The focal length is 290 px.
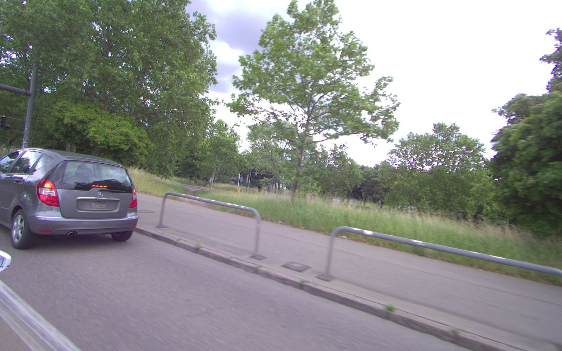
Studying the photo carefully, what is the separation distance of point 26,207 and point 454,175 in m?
38.2

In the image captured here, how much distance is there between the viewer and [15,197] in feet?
14.8

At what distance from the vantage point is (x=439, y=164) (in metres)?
36.2

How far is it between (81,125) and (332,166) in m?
43.1

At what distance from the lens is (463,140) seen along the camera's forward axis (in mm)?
34612

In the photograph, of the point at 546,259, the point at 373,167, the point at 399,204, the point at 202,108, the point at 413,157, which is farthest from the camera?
the point at 373,167

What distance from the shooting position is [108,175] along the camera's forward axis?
6.11 m

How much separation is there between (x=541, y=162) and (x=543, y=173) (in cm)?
34

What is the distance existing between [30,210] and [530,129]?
10931 millimetres

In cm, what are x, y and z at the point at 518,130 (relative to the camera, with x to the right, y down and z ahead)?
(647, -140, 790)

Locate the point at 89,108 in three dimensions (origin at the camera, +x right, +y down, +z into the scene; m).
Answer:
(-12.19, -4.58, 18.25)

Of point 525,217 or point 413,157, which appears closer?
point 525,217

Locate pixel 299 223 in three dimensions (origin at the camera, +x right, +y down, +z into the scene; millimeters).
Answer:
(559, 1285, 9702)

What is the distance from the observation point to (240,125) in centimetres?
1155

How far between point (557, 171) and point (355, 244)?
478 cm

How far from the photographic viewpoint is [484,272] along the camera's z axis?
643 centimetres

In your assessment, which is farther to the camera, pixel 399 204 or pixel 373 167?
pixel 373 167

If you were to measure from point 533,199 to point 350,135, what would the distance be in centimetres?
607

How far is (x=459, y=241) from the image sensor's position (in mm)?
8037

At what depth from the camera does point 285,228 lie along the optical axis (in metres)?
9.00

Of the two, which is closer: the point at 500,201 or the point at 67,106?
the point at 500,201

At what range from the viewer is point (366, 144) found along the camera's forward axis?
10.9m

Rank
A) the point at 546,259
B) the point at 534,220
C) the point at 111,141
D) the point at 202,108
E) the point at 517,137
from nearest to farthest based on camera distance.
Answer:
1. the point at 546,259
2. the point at 517,137
3. the point at 534,220
4. the point at 111,141
5. the point at 202,108
